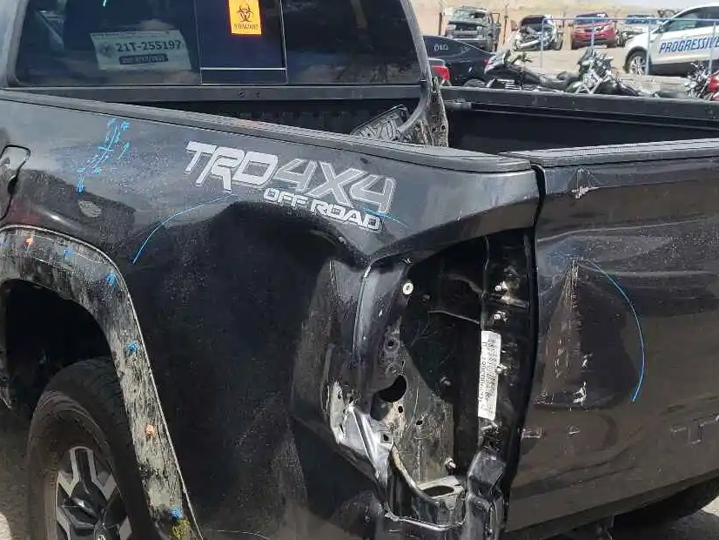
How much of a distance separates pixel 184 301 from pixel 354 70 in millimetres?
2127

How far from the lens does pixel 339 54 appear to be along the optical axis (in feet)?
13.8

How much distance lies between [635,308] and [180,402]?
0.94 metres

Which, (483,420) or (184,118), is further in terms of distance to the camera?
(184,118)

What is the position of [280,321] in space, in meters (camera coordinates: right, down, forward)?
(-0.15, 0.10, 2.10)

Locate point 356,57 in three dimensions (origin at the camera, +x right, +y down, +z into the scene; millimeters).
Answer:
(-11, -812, 4252)

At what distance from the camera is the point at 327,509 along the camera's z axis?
203 cm

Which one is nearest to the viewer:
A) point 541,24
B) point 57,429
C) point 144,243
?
point 144,243

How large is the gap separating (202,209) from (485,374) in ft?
2.31

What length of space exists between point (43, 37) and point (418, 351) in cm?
203

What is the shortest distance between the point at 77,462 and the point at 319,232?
118 centimetres

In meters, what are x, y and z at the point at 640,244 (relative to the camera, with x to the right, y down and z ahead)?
(0.53, -0.05, 2.09)

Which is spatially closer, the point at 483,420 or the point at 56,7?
the point at 483,420

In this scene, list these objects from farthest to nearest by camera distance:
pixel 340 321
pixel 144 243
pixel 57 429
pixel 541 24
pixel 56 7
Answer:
1. pixel 541 24
2. pixel 56 7
3. pixel 57 429
4. pixel 144 243
5. pixel 340 321

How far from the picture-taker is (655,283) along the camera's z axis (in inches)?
83.4

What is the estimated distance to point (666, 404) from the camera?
2213 millimetres

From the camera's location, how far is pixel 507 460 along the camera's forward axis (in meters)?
2.03

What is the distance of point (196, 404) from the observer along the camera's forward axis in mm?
2274

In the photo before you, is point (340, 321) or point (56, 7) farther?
point (56, 7)

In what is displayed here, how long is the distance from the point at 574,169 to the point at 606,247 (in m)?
0.18

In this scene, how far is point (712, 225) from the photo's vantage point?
2203mm

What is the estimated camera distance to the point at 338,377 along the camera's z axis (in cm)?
196

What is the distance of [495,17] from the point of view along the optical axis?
38.2 m
